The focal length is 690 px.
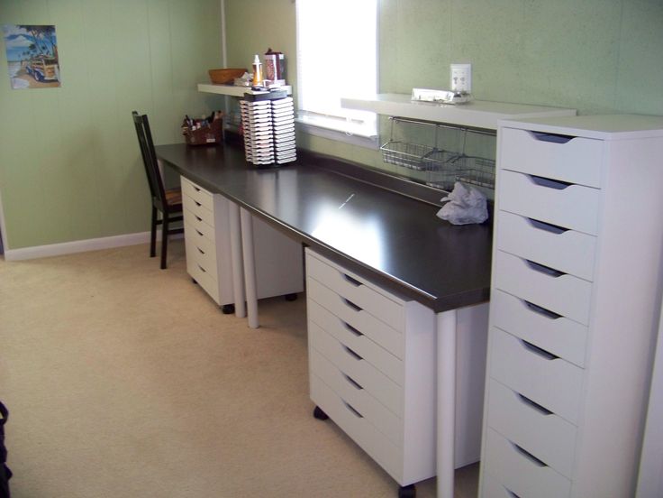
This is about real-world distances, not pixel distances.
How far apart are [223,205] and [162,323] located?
0.75 m

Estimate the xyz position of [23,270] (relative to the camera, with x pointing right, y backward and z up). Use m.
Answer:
(-2.11, -4.73, -0.15)

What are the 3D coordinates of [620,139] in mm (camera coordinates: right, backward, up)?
(655, -1562, 248)

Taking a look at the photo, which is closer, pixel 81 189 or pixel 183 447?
pixel 183 447

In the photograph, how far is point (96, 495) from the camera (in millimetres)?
2367

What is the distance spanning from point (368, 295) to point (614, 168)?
902 millimetres

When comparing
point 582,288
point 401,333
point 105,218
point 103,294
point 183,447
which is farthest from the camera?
point 105,218

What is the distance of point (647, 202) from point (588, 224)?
0.16m

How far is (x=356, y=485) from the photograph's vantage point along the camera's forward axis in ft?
7.79

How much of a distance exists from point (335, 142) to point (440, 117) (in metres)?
1.41

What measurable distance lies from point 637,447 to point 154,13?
4.37m

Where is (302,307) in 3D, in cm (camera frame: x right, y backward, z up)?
(-17, -397, -34)

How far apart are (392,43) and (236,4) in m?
2.21

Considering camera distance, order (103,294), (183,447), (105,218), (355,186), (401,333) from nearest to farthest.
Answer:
(401,333)
(183,447)
(355,186)
(103,294)
(105,218)

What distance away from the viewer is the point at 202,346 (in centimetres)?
351

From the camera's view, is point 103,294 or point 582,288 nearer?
point 582,288

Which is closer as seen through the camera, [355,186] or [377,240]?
[377,240]

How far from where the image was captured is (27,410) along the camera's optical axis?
293 centimetres

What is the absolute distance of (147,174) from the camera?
4797 millimetres

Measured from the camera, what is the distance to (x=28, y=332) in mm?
3738

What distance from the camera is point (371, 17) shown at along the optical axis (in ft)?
10.7

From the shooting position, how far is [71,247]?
507 cm

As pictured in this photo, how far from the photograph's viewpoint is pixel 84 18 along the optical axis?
188 inches
